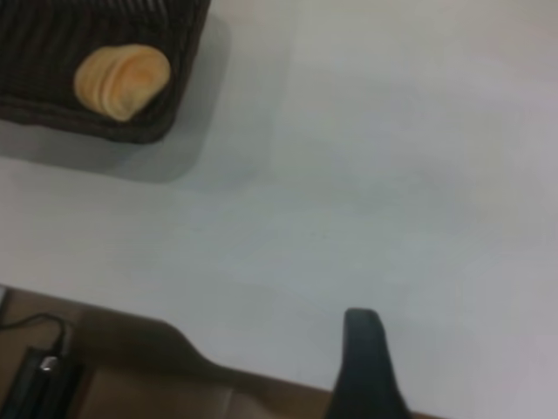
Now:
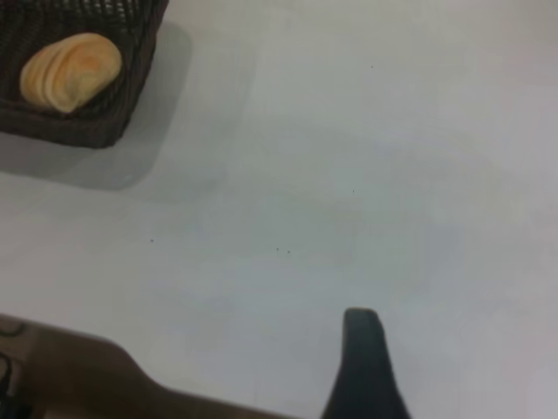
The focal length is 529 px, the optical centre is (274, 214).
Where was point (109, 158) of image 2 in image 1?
[157, 152]
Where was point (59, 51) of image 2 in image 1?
[113, 62]
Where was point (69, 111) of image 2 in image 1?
[124, 119]
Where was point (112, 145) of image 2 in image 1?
[160, 140]
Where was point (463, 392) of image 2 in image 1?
[489, 371]
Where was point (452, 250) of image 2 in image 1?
[482, 237]
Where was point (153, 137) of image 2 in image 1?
[196, 131]
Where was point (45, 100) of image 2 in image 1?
[102, 110]
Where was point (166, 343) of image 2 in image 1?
[215, 325]
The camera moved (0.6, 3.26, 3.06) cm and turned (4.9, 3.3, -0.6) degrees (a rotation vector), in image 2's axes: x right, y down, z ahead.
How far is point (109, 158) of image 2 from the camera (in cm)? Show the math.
Same point in image 1: (157, 152)
Lens distortion: small
Without the rotation = (157, 152) rotated by (-4.9, -3.3, 0.6) degrees = (126, 196)
Parallax in y = 196 - 158 = 38 px
Pixels from centre = 196 - 214 = -18 px
Depth = (focal length * move down - pixels from centre * move ahead) / parallax = (529 * 3.26 - (-18) * 3.06) / 38 = (1724.54 - (-55.08)) / 38 = 1779.62 / 38 = 46.8 cm
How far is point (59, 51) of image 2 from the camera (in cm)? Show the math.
Same point in image 1: (113, 62)
Lens distortion: small
Without the rotation = (113, 62) rotated by (-4.9, -3.3, 0.6) degrees = (84, 106)
Parallax in y = 106 - 51 = 55 px
Pixels from centre = 106 - 214 = -108 px
Depth = (focal length * move down - pixels from centre * move ahead) / parallax = (529 * 3.26 - (-108) * 3.06) / 55 = (1724.54 - (-330.48)) / 55 = 2055.02 / 55 = 37.4 cm
